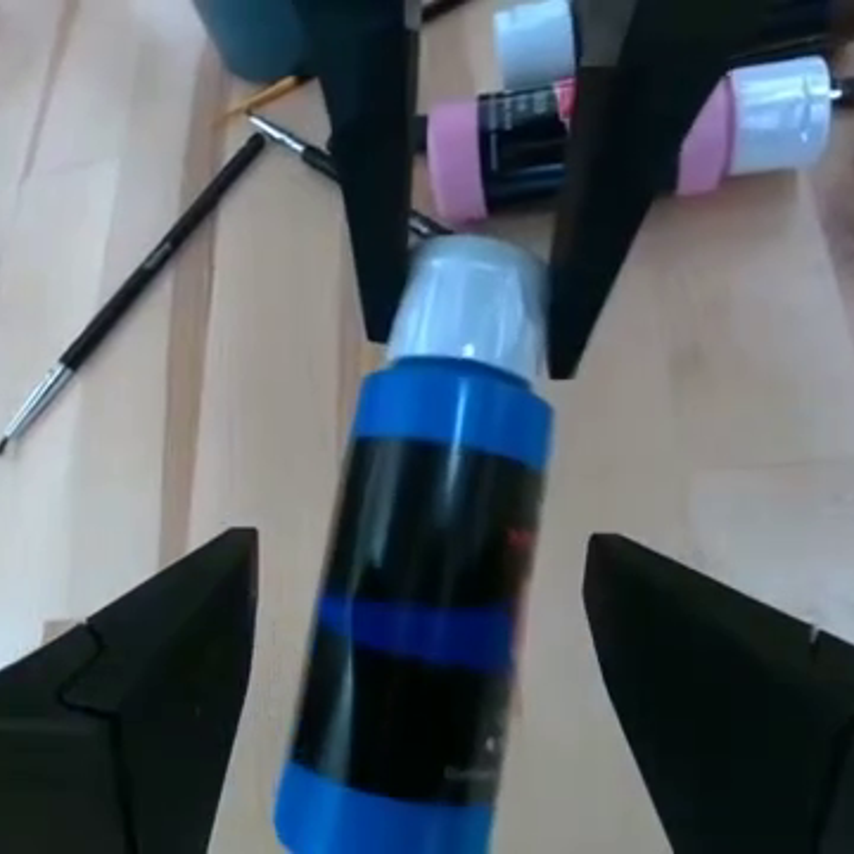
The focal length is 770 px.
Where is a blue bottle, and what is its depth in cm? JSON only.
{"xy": [394, 757], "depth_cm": 10.7}
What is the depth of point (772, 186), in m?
0.211
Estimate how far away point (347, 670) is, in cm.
11.2
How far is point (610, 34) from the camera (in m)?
0.108
